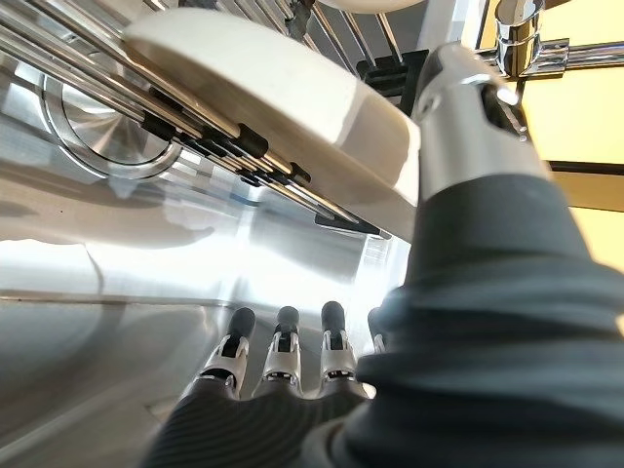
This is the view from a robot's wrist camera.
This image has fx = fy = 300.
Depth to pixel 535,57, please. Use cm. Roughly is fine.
around 36 centimetres

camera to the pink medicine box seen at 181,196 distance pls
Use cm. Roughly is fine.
can't see any pink medicine box

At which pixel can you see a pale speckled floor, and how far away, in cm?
can't see any pale speckled floor

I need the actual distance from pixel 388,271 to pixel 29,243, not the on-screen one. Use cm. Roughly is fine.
around 36 centimetres

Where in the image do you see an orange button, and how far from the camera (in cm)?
no orange button in view

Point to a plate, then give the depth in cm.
272,93, 11 centimetres

